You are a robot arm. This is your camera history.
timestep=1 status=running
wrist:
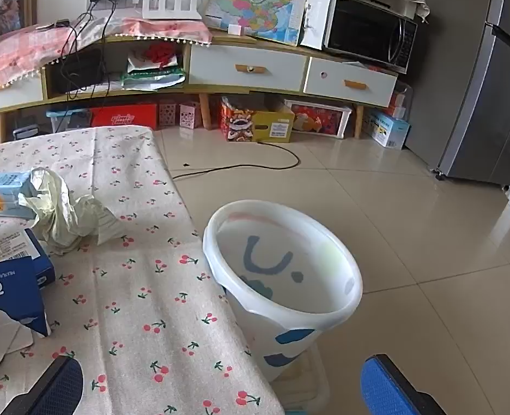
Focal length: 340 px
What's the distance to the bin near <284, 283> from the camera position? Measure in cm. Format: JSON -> {"result_cm": 47.8}
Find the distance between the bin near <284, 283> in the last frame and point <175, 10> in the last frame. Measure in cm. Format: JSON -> {"result_cm": 121.9}
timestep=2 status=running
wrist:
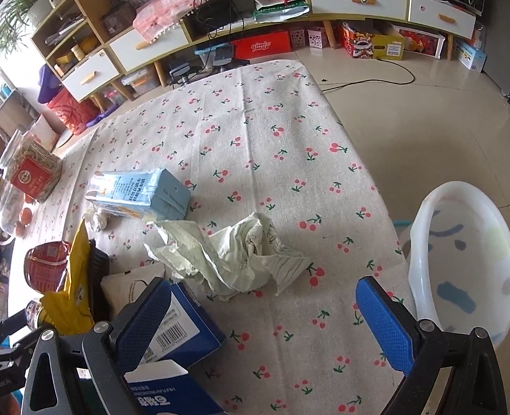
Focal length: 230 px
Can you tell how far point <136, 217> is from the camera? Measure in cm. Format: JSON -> {"result_cm": 20.5}
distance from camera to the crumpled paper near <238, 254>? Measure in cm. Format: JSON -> {"result_cm": 14.3}
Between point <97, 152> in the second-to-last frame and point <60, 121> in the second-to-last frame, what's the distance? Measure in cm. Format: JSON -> {"result_cm": 89.0}
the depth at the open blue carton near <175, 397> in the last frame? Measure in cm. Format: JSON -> {"result_cm": 9.9}
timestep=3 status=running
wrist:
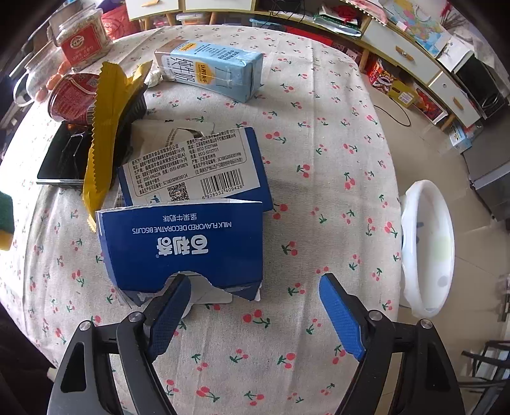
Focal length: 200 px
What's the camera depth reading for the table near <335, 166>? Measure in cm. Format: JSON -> {"result_cm": 16.3}
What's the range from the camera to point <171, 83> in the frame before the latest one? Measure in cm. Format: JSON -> {"result_cm": 89.1}
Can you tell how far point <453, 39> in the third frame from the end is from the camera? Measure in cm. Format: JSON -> {"result_cm": 121.0}
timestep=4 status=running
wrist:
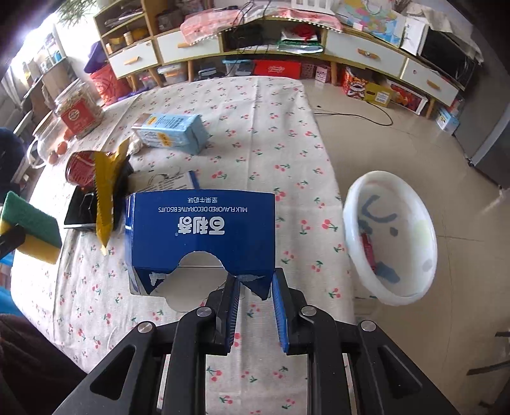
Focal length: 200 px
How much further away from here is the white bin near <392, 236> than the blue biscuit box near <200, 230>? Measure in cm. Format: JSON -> {"result_cm": 19.8}
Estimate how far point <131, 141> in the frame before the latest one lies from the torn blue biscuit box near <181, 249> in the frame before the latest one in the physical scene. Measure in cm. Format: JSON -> {"result_cm": 11.7}
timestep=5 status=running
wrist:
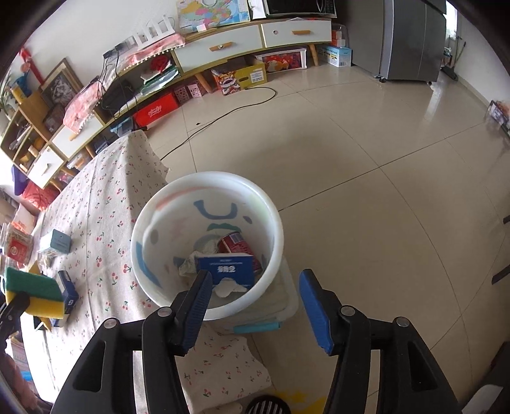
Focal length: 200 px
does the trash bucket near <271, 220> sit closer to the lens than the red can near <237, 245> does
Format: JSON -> {"result": true}
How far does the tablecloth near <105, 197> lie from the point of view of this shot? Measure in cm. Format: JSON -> {"result_cm": 27.6}
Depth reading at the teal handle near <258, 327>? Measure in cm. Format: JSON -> {"result_cm": 32.2}
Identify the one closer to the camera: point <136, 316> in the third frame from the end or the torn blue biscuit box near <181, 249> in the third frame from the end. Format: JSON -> {"result": "point <136, 316> in the third frame from the end"}
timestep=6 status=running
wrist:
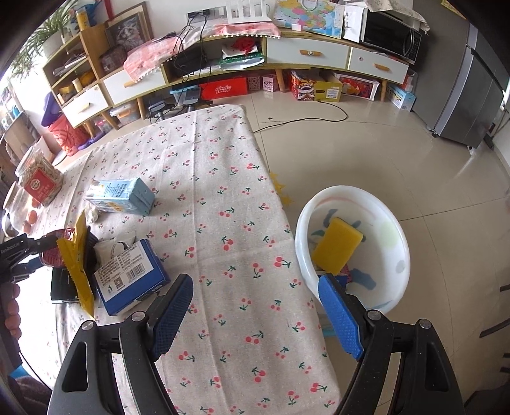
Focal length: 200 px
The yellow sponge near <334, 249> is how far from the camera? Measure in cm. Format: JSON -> {"result_cm": 30.8}
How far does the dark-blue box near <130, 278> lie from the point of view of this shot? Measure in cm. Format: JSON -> {"result_cm": 17.8}
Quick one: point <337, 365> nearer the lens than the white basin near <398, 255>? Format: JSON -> {"result": false}
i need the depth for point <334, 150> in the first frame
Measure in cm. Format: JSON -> {"result_cm": 143.2}
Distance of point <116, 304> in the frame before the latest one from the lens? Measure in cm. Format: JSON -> {"result_cm": 18.8}
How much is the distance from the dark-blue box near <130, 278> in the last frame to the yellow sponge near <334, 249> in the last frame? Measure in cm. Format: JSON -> {"result_cm": 29.8}
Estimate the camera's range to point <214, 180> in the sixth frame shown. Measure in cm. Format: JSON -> {"result_cm": 26.8}
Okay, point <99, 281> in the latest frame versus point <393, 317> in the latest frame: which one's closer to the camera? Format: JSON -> {"result": "point <99, 281> in the latest frame"}
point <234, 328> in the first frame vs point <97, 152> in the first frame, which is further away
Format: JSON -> {"result": "point <97, 152> in the first frame"}
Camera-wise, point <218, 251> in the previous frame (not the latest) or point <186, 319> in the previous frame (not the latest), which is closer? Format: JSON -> {"result": "point <186, 319> in the previous frame (not the latest)"}
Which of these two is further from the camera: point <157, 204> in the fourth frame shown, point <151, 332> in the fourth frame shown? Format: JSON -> {"result": "point <157, 204> in the fourth frame shown"}
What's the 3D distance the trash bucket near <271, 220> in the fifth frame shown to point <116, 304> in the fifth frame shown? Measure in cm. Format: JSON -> {"result_cm": 22.5}
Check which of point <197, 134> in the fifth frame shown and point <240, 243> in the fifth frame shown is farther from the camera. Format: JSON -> {"result": "point <197, 134> in the fifth frame shown"}
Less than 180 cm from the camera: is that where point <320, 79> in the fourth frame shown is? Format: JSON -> {"result": true}
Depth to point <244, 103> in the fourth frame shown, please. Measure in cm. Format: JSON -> {"result_cm": 29.3}
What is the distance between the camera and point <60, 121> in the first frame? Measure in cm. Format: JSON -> {"result_cm": 113.1}
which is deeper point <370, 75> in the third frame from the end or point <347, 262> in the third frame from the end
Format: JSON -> {"result": "point <370, 75> in the third frame from the end"}
